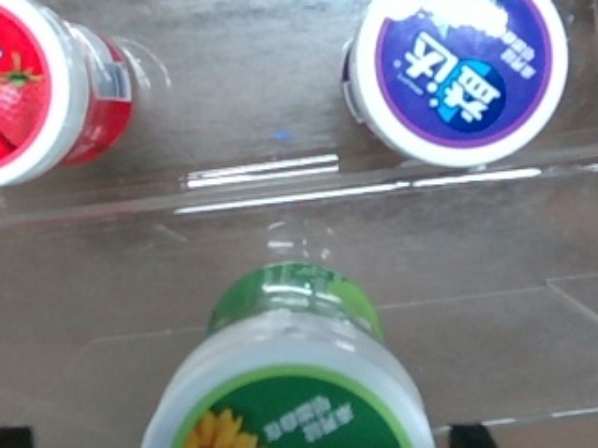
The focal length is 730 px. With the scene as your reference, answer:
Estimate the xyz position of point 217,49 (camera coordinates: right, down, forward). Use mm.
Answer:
(-39, -83, 342)

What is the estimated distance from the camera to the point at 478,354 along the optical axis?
21.7 centimetres

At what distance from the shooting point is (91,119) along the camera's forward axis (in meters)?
0.22

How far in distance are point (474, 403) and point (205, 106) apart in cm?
19.4

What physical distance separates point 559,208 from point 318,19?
17.3cm

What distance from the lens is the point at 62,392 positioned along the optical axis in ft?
0.72

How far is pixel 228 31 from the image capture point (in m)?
0.34

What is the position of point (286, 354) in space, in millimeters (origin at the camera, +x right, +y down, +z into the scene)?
(-2, 23, 128)

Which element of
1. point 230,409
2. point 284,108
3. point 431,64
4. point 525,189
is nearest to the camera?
point 230,409

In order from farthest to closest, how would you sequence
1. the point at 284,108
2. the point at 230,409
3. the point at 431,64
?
the point at 284,108, the point at 431,64, the point at 230,409

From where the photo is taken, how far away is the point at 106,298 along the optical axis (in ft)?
0.70

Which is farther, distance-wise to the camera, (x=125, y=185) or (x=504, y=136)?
(x=125, y=185)

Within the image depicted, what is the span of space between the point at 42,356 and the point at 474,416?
0.13m

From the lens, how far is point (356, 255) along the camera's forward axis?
21.4cm

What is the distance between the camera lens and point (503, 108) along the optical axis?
0.18 m

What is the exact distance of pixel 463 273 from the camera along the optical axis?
8.41 inches

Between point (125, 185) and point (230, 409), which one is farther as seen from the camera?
point (125, 185)

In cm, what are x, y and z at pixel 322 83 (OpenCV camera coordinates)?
(1.1, -6.7, 34.3)

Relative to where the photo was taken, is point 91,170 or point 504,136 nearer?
point 504,136

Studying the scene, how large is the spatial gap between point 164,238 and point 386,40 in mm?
85

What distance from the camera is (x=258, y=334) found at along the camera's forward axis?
132 millimetres

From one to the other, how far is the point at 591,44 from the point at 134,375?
10.20 inches

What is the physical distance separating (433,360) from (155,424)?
0.353 ft
